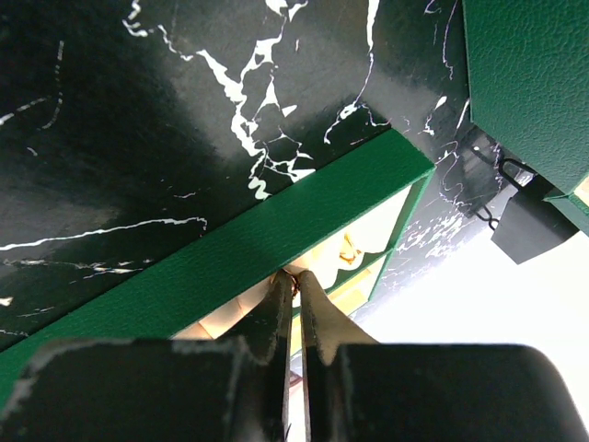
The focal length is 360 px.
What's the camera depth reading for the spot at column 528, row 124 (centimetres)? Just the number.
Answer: 13.6
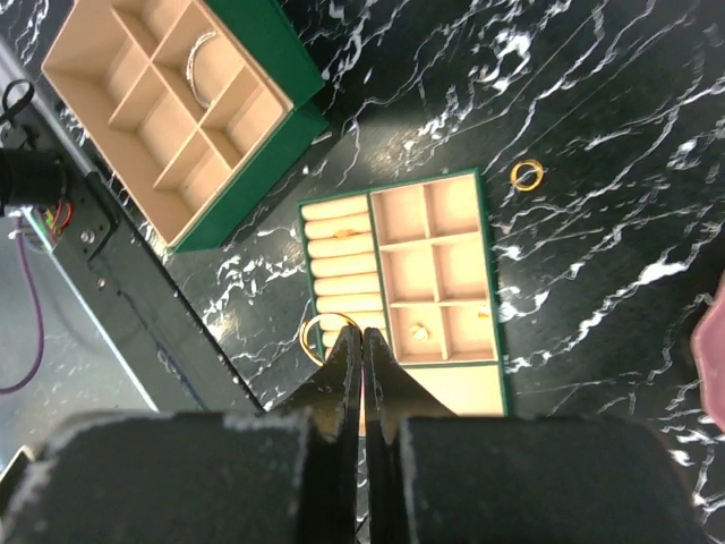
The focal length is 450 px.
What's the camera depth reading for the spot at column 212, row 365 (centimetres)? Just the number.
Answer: 47.1
